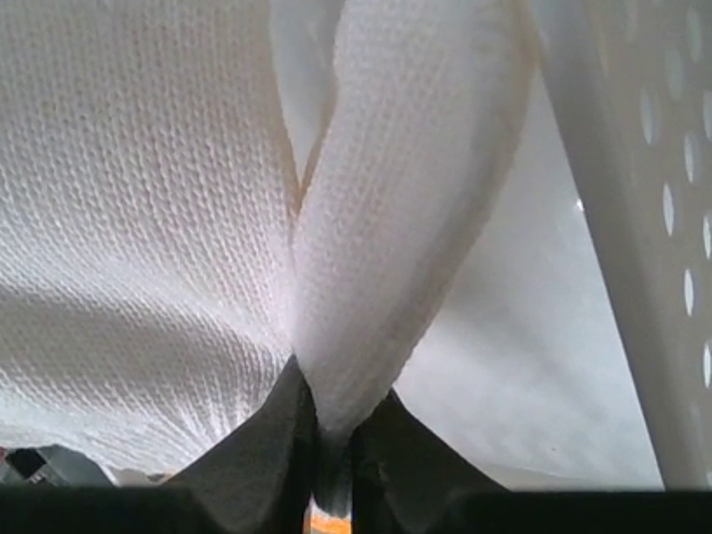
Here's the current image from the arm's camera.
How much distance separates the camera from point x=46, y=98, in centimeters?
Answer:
11 centimeters
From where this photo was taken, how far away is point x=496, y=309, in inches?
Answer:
8 inches
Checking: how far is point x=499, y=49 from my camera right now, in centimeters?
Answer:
8 centimeters
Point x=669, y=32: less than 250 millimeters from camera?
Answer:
Yes
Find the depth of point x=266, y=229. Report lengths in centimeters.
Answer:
12 centimeters
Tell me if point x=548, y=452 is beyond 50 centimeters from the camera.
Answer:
No
